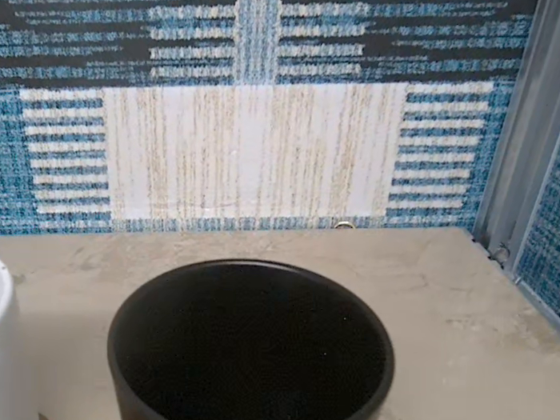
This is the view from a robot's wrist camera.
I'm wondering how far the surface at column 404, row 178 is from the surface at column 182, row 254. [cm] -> About 22 cm, straight-line.
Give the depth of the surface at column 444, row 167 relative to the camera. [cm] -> The depth is 53 cm.
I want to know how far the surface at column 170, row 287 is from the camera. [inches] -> Maybe 8 in.
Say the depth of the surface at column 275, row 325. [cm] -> Roughly 21 cm.
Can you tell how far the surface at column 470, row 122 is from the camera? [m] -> 0.52 m.
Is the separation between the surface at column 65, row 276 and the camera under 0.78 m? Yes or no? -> yes
